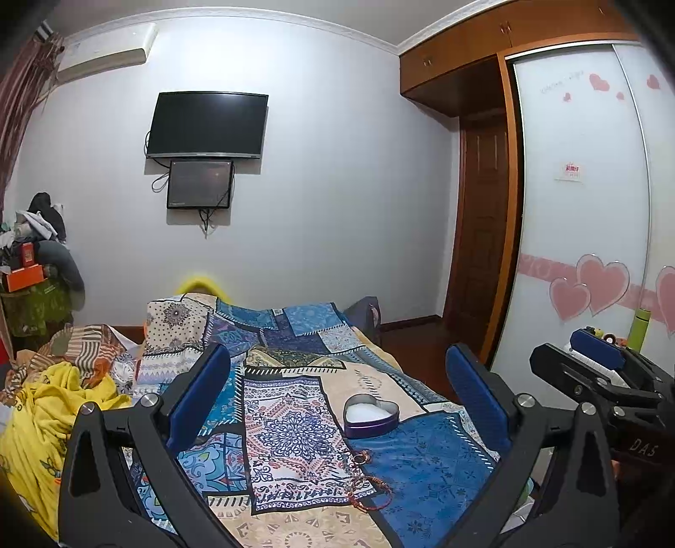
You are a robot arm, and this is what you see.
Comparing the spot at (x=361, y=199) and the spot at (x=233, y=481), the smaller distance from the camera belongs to the spot at (x=233, y=481).
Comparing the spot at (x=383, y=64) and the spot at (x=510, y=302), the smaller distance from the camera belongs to the spot at (x=510, y=302).
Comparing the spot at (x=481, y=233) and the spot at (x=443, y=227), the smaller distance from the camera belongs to the spot at (x=481, y=233).
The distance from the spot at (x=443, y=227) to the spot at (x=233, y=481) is 237 cm.
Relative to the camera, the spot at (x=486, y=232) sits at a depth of 186 cm.
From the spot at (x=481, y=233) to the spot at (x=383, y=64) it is 166 cm.
